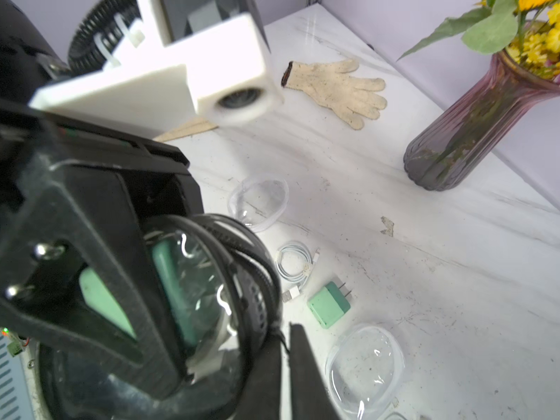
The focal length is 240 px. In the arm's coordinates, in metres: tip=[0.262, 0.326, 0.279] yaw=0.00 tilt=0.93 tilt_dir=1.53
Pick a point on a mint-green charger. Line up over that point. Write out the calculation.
Mint-green charger: pixel (329, 306)
Spot straight below the gripper: (284, 339)
Gap right in the picture ~ 0.075 m
Gap up in the picture ~ 0.033 m
Picture right, in the arm's axes = (cos(yaw), sin(yaw)) = (cos(0.00), sin(0.00)) = (1.000, 0.000)
Picture up, in the arm's axes = (-sin(yaw), cos(yaw)) = (0.000, 1.000)
Move = gap right * picture right + gap up * picture up = 0.075 * (1.000, 0.000) + 0.033 * (0.000, 1.000) = (0.075, 0.033) m
Goal = tip + move = (0.262, 0.326) + (0.075, 0.033) = (0.337, 0.359) m
Length of the move = sqrt(0.075**2 + 0.033**2) = 0.082 m
Lined up to begin with (within 0.02 m)? 0.082 >= 0.02, so no
